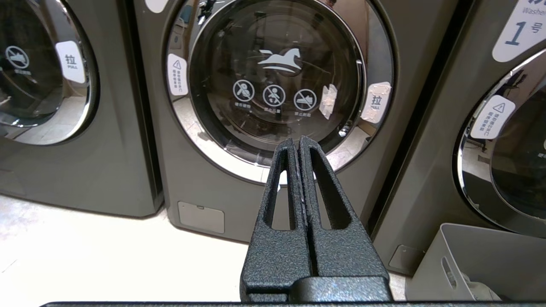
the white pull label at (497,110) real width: 6.1 cm
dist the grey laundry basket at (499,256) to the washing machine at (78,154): 131.1 cm
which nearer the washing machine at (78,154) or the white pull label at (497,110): the white pull label
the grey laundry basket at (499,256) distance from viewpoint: 79.8 cm
